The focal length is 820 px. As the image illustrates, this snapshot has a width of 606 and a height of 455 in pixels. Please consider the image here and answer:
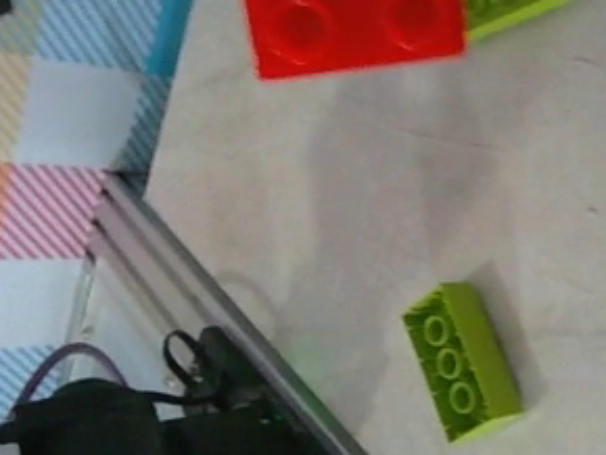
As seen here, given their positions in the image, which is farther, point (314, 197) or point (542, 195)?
point (314, 197)

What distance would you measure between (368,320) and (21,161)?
368mm

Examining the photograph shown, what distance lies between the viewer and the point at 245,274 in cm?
53.7

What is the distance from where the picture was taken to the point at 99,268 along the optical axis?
2.372ft

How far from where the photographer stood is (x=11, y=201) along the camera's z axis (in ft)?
2.280

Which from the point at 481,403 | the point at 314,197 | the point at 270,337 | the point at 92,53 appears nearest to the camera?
the point at 481,403

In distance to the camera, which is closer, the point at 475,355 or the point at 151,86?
the point at 475,355

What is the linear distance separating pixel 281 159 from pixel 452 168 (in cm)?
14.6

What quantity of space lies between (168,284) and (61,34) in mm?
208

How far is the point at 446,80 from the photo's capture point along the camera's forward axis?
1.283ft

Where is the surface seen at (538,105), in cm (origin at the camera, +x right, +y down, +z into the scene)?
(10.2, -5.3, 34.4)

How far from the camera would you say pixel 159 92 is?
71.5cm

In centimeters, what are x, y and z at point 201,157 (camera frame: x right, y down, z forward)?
(-6.9, -4.9, 58.8)

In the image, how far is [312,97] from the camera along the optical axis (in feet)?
1.575

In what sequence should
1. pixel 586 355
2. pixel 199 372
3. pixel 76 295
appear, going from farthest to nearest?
pixel 76 295 > pixel 199 372 > pixel 586 355

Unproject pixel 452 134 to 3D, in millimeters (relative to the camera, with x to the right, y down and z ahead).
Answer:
(72, -45, 387)

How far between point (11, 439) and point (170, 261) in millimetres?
227

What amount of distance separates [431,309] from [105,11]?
1.343 ft

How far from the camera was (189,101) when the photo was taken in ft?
1.985

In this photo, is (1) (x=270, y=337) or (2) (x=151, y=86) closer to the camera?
(1) (x=270, y=337)

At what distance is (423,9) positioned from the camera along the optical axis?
0.372ft

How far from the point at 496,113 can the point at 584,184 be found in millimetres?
59

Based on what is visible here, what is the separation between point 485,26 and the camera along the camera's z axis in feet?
1.159
